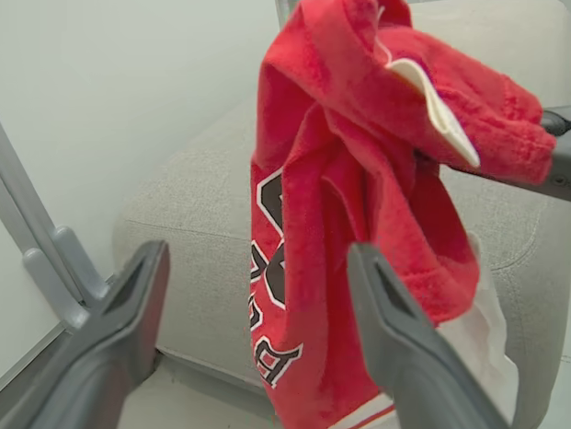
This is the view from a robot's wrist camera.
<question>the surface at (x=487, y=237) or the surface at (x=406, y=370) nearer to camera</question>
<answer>The surface at (x=406, y=370)</answer>
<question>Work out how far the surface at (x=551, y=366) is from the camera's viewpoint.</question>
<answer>Around 0.438 metres</answer>
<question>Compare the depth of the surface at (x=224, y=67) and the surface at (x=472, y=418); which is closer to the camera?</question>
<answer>The surface at (x=472, y=418)</answer>
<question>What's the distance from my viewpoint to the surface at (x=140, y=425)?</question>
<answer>Around 0.688 metres</answer>
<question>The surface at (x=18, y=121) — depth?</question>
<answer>Around 0.716 metres</answer>
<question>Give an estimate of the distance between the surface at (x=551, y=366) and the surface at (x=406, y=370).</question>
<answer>Around 0.448 metres</answer>
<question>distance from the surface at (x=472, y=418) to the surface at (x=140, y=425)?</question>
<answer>Around 0.743 metres</answer>
